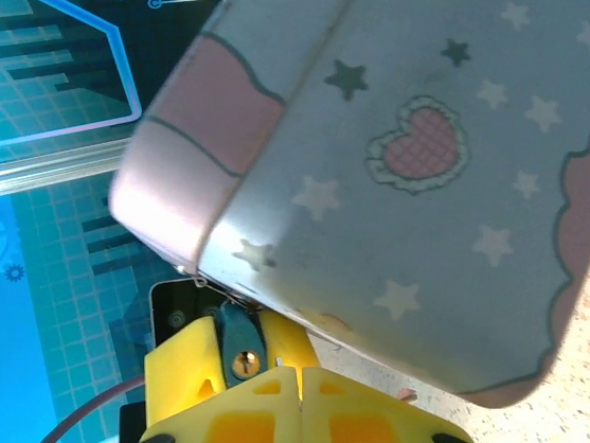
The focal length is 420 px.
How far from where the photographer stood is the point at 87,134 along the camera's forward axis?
75.2 cm

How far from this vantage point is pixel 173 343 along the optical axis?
131 mm

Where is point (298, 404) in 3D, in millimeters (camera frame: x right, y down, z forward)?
(1, 32, 72)

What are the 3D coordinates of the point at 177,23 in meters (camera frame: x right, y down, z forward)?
(-0.167, -0.280, 0.594)

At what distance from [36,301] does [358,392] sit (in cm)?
79.9

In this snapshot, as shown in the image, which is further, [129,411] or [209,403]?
[129,411]

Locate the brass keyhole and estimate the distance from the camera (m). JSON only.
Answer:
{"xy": [244, 366], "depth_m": 0.115}

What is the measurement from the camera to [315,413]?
6.9cm

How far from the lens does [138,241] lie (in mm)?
779

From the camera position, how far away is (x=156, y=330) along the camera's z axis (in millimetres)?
205

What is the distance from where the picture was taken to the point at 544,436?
19.3cm

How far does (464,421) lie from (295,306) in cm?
25.1

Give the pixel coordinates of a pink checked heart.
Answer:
(427, 146)

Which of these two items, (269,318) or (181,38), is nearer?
(269,318)

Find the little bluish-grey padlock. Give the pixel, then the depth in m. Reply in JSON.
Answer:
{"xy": [238, 336], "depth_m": 0.117}

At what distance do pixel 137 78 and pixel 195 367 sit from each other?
2.138ft

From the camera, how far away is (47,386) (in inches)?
26.67

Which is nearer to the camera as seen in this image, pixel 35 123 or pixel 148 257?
pixel 35 123

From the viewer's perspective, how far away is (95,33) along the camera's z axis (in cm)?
56.2

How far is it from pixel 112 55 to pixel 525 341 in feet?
2.22
